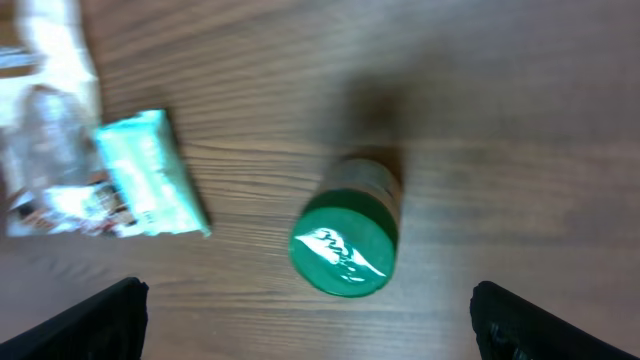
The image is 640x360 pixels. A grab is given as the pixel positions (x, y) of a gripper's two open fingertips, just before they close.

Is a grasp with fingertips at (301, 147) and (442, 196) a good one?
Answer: No

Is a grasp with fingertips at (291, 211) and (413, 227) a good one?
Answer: Yes

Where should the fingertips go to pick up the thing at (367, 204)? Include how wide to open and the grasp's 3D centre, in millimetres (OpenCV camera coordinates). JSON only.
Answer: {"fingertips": [[287, 209], [414, 255]], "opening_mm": 85, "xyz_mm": [20, 34, 207]}

